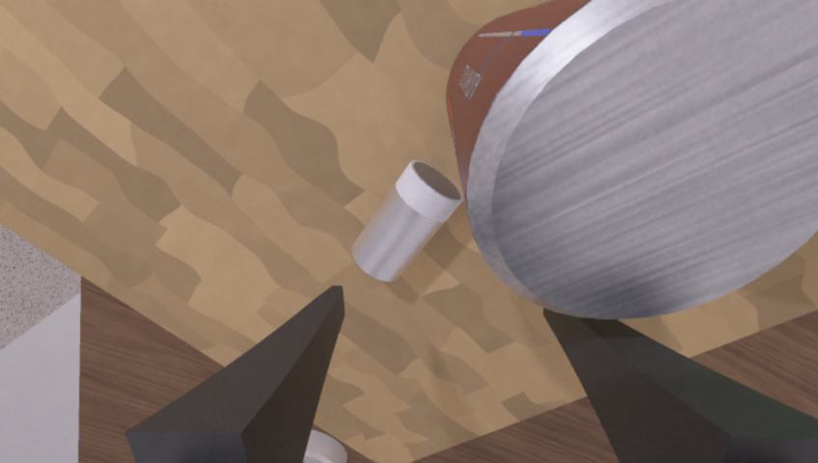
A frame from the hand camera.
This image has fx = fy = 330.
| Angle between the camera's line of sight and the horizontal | 60° |
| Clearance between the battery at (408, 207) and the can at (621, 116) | 2.0 cm |
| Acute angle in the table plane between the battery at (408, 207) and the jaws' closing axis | 55° |
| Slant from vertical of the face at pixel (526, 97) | 45° |
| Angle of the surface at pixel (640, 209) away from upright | 90° |
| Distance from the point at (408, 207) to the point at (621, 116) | 11.6 cm |
